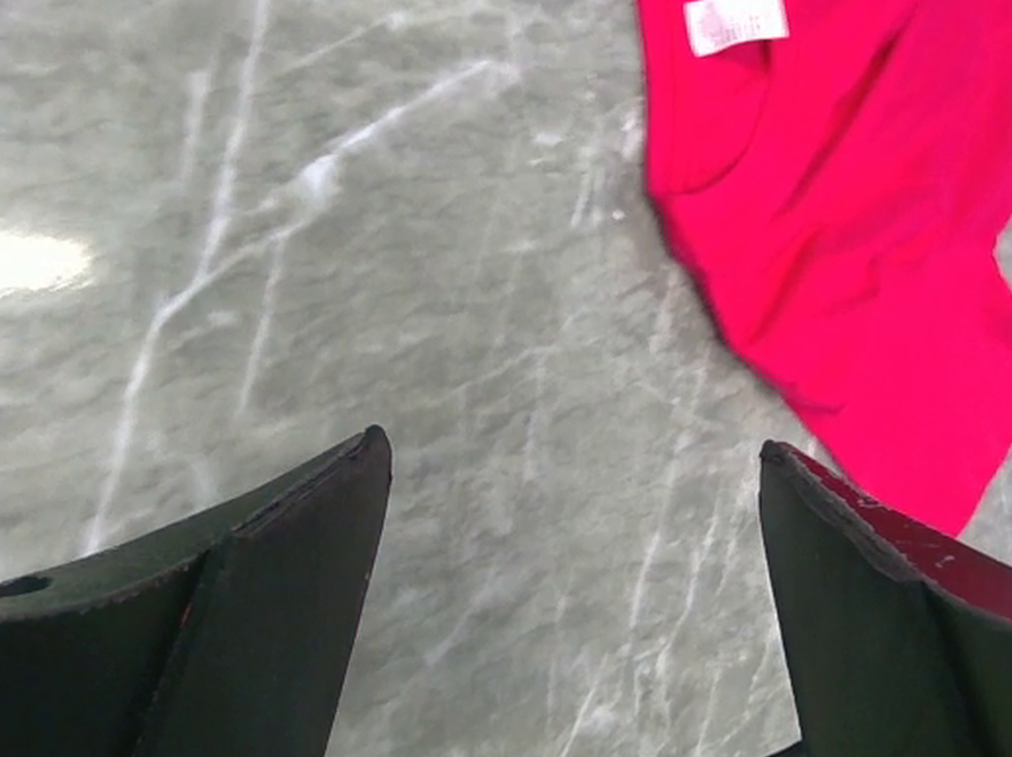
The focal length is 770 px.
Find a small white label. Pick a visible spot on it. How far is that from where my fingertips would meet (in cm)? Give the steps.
Where the fingertips would meet: at (571, 454), depth ≈ 14.9 cm
Small white label: at (733, 16), depth ≈ 33.7 cm
Forward = object depth - fingertip depth = 33.7 - 14.9 = 18.8 cm
Right of the fingertips ≈ 6.4 cm
Down from the fingertips ≈ -17.1 cm
Straight-line distance = √(forward² + right² + down²) = √(18.8² + 6.4² + (-17.1)²) = 26.2 cm
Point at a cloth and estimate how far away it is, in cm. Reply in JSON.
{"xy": [842, 167], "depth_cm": 39.4}
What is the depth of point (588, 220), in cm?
31.4
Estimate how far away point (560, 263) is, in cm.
30.6
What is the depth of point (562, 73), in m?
0.309
